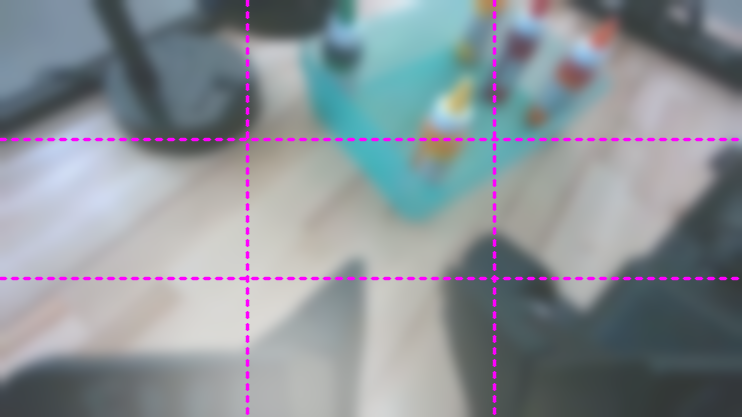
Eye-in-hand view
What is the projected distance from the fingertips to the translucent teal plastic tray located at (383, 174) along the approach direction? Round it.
about 0.21 m
